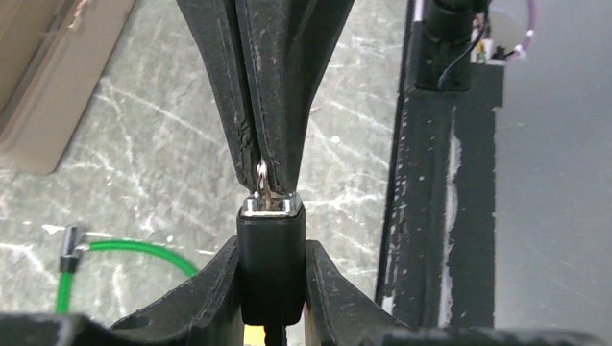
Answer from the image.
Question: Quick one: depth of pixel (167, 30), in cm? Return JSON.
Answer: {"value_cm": 65.1}

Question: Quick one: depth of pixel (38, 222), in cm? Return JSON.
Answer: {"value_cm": 53.0}

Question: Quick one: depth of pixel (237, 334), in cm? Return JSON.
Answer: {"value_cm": 11.4}

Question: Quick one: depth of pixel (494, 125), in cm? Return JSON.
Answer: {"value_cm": 53.3}

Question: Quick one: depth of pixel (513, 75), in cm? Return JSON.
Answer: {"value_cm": 56.2}

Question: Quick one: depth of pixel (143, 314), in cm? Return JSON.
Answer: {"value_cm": 7.7}

